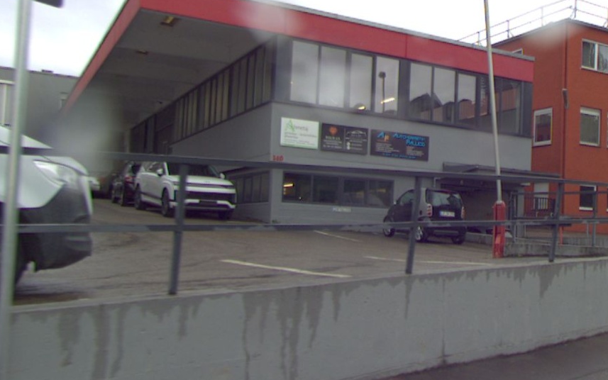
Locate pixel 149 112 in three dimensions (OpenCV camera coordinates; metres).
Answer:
(-8.00, -3.96, 39.26)

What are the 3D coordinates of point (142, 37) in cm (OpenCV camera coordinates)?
(-523, -487, 2456)

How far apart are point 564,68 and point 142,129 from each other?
23194 mm

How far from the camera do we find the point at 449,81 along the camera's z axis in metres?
28.5

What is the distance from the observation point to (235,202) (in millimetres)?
24575

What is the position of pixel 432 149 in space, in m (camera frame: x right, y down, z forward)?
(4.30, -1.31, 23.21)

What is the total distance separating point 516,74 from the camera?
24683 mm

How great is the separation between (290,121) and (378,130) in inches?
118

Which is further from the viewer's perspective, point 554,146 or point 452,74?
point 554,146

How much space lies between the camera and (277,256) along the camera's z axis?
9982 mm

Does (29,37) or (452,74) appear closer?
(29,37)

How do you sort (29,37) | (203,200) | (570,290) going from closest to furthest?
(29,37)
(570,290)
(203,200)

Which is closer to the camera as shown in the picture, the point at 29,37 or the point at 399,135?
the point at 29,37

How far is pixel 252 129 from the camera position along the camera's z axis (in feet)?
74.8

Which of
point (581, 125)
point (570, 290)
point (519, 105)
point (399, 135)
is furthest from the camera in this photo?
point (581, 125)

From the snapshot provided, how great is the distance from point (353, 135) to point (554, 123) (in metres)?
13.1

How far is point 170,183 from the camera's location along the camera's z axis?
20.9 meters

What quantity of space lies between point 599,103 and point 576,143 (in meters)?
2.35

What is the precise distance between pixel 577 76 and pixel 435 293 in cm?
2768

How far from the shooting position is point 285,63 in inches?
847

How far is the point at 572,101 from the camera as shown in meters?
30.1

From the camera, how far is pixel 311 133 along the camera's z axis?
70.7 feet

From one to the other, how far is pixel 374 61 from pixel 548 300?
16.8 metres
